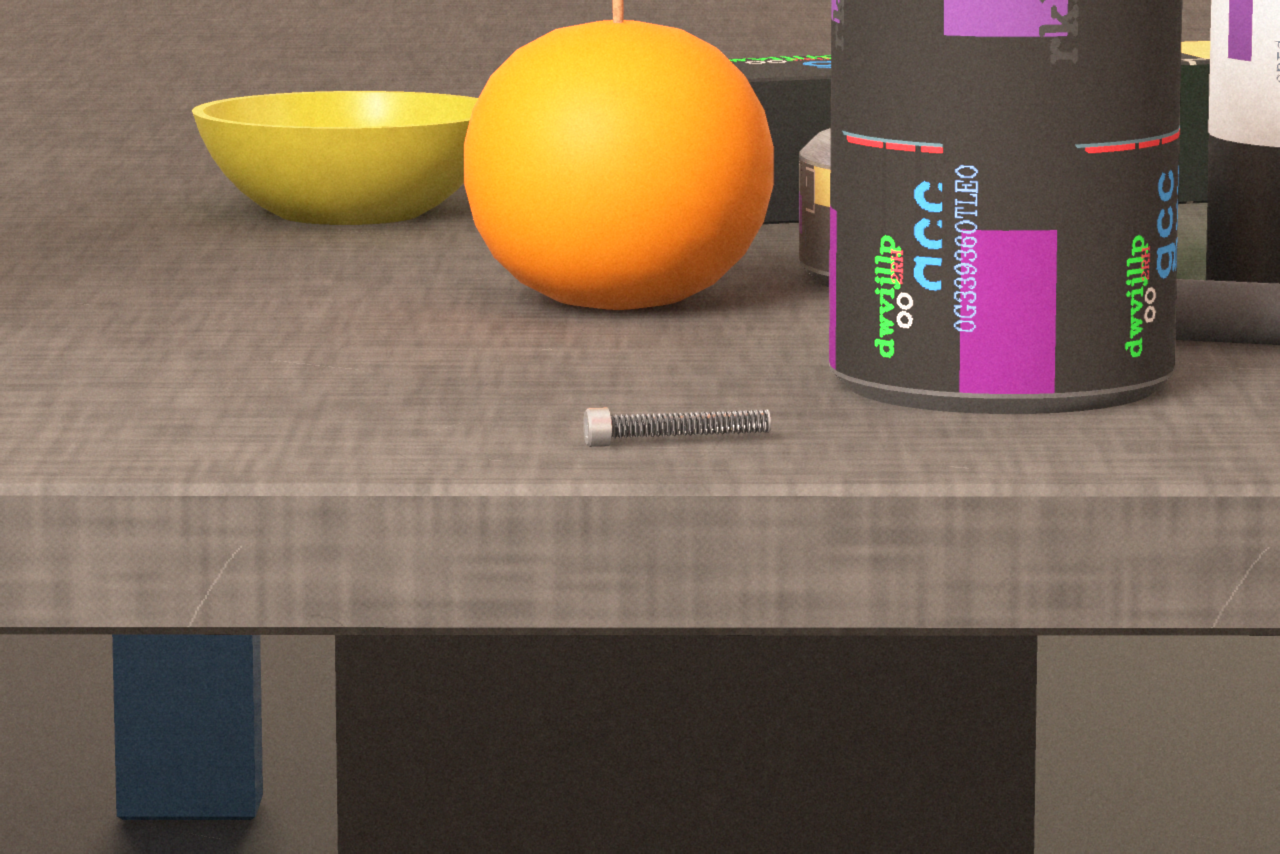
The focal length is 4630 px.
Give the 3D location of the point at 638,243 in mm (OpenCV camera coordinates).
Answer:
(0, -42, 1065)

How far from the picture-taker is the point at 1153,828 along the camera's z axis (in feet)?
11.727

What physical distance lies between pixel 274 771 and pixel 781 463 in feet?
9.385

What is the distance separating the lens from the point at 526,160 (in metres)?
1.066

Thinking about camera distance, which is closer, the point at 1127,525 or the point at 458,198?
the point at 1127,525

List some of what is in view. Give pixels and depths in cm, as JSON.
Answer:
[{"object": "bolt", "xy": [670, 424], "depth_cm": 93.1}]

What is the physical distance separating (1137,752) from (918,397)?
286.6 centimetres

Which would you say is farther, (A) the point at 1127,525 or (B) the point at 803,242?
(B) the point at 803,242

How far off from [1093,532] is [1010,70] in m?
0.109

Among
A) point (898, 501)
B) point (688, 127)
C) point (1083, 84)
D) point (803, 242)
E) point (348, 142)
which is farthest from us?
point (348, 142)

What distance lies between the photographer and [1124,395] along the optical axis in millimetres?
971

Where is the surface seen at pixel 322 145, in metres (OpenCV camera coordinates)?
(-0.083, -0.073, 1.208)

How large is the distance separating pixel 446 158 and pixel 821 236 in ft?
0.461

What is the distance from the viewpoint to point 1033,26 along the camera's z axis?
94.6cm

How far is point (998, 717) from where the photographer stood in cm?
285.7

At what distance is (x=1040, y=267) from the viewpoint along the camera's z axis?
3.135 feet

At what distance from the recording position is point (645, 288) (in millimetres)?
1076

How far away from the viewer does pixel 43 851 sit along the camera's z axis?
351.5 centimetres
